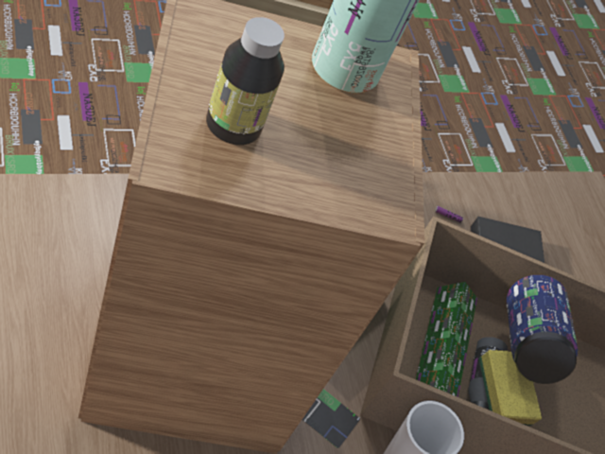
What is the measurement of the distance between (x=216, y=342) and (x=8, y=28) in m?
1.79

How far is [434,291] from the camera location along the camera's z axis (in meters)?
1.30

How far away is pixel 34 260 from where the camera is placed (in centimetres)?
115.4

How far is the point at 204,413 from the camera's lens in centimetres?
101.6

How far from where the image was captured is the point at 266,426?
1034 mm

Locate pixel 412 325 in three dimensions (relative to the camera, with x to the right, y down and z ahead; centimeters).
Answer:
(15.4, 13.8, 125.9)

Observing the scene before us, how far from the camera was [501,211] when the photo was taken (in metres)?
1.44

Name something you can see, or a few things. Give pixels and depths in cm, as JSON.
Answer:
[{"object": "box", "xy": [447, 338], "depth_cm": 120.0}, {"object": "card", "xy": [331, 419], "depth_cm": 114.3}]

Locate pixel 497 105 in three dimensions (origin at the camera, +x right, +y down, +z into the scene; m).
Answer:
(0.605, -0.376, 2.787)

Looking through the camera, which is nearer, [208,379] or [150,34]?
[208,379]

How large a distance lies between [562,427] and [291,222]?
2.255 ft

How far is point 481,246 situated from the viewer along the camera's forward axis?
123.7 centimetres

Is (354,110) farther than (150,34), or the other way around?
(150,34)

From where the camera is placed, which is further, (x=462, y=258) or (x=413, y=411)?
(x=462, y=258)

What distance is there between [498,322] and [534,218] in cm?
22.9

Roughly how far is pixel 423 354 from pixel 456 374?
0.169 feet

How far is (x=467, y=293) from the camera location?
125.2 centimetres

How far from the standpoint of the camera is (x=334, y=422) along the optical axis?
114.2 centimetres
